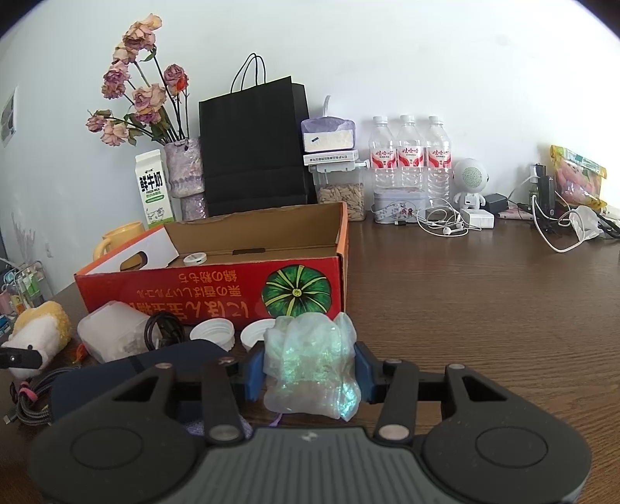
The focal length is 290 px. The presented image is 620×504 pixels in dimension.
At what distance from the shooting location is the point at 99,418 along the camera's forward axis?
0.05 m

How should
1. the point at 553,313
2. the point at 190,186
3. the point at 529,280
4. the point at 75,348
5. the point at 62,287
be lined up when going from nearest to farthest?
the point at 553,313 → the point at 75,348 → the point at 529,280 → the point at 190,186 → the point at 62,287

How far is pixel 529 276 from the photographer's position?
0.29 metres

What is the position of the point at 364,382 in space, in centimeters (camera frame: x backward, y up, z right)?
(-10.5, -3.9, 2.1)

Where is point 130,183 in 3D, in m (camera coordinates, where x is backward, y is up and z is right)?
(-0.820, 0.334, -0.621)

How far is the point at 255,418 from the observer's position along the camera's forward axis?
0.551 feet

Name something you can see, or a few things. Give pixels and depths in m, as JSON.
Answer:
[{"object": "crumpled iridescent plastic bag", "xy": [310, 368], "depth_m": 0.121}, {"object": "red box", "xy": [217, 287], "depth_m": 0.243}]

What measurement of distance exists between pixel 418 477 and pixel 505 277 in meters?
0.35

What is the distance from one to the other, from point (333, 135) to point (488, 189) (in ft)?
1.29

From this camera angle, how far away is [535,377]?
158 millimetres

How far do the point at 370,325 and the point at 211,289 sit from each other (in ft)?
0.47

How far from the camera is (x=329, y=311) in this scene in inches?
9.45

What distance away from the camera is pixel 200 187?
651mm

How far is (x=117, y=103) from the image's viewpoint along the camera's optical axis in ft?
2.27

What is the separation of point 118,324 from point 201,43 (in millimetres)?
793

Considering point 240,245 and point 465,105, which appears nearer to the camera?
point 240,245

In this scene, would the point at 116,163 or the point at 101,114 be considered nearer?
the point at 101,114

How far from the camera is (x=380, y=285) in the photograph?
1.049ft
